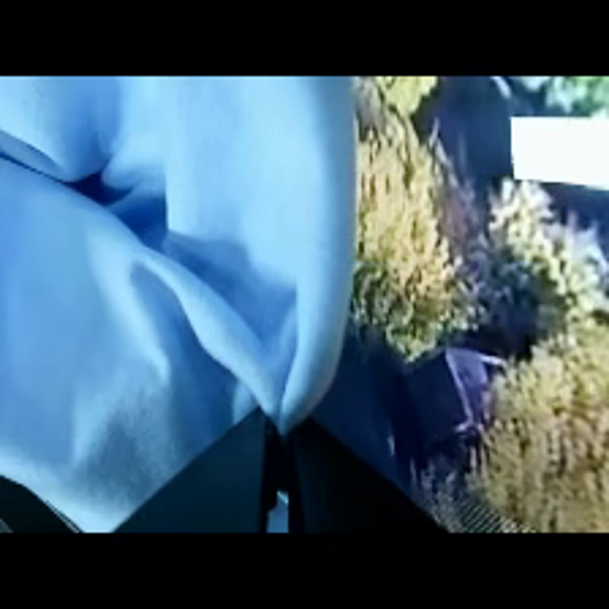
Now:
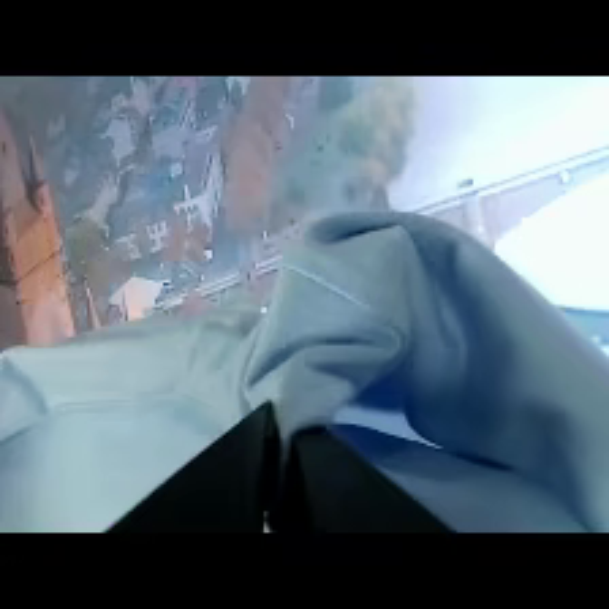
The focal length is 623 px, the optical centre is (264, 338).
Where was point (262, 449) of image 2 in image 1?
on the gripper
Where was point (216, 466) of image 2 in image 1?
on the gripper
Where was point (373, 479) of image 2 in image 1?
on the gripper
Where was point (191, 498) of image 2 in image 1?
on the gripper
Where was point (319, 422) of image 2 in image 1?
on the gripper
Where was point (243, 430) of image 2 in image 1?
on the gripper
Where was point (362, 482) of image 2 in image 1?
on the gripper
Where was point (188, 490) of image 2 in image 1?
on the gripper
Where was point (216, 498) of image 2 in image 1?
on the gripper
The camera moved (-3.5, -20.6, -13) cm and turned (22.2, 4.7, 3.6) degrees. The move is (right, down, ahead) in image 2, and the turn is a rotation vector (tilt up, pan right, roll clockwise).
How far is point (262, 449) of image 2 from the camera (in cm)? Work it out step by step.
In image 1: it moves with the camera, so can't triangulate
Estimated depth ~ 13.4 cm
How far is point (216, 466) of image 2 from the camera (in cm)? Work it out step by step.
In image 1: it moves with the camera, so can't triangulate
Estimated depth ~ 12.2 cm
